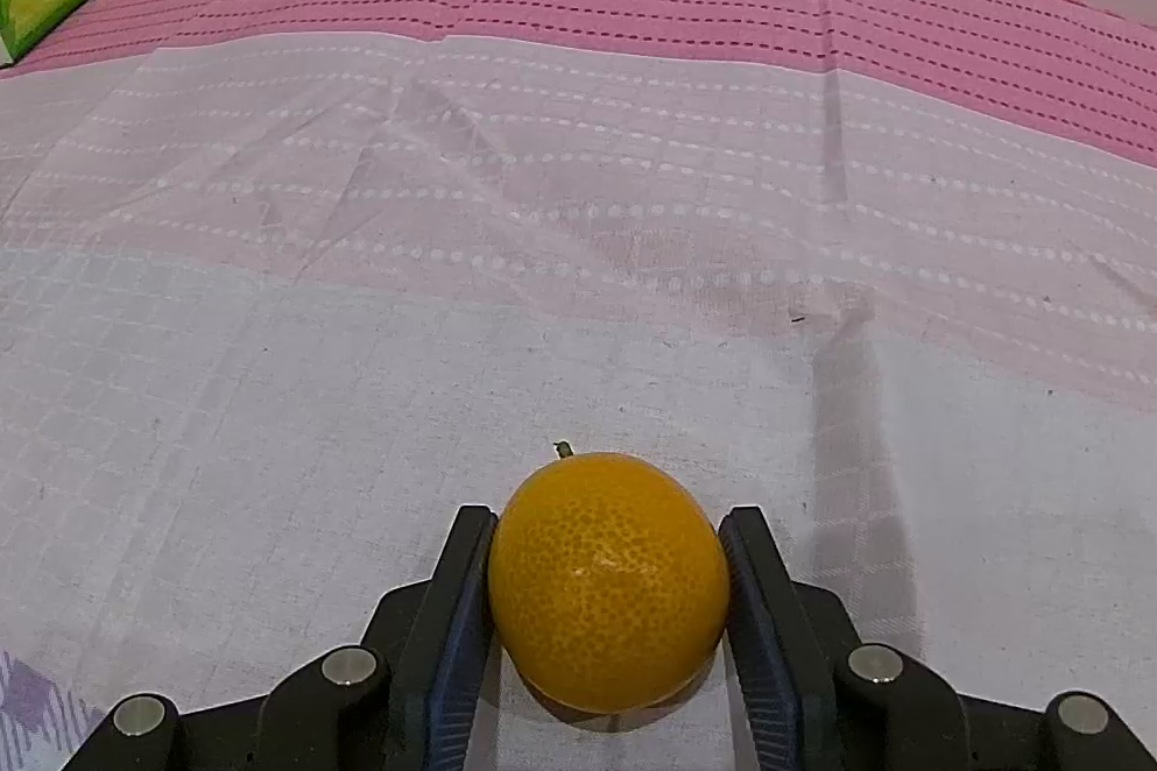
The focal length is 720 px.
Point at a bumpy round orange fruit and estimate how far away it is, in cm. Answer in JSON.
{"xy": [607, 568], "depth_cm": 9.1}
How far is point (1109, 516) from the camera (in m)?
0.123
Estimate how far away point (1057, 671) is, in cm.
10.4
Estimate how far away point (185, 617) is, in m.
0.113
